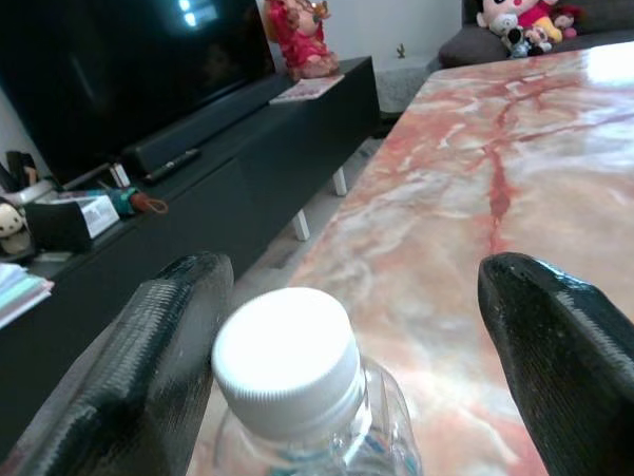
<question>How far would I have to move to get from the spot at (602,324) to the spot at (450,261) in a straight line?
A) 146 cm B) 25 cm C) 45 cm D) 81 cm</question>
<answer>B)</answer>
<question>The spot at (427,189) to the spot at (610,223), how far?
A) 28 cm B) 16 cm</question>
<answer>B)</answer>
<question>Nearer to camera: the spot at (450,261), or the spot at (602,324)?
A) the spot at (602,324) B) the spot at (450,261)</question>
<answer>A)</answer>
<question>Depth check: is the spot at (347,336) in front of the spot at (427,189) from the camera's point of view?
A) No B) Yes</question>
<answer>B)</answer>
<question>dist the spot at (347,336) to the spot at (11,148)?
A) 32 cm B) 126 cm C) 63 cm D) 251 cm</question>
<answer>B)</answer>
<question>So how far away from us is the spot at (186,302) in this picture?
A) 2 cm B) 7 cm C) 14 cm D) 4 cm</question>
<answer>B)</answer>
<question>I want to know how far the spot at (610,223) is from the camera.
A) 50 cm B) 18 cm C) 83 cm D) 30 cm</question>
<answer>D)</answer>
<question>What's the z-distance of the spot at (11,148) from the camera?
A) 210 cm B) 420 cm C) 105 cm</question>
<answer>C)</answer>
